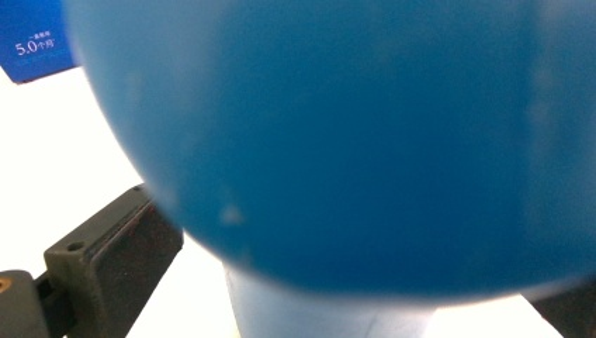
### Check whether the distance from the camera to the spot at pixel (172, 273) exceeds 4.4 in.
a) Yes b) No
a)

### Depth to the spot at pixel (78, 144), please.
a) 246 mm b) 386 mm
a)

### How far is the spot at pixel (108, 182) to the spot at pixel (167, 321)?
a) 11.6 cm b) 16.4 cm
a)

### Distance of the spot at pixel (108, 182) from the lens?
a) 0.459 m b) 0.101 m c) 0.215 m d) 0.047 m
c)

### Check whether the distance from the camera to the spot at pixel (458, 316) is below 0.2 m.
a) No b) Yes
b)

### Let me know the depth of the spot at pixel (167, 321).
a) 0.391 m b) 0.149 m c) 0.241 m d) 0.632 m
b)

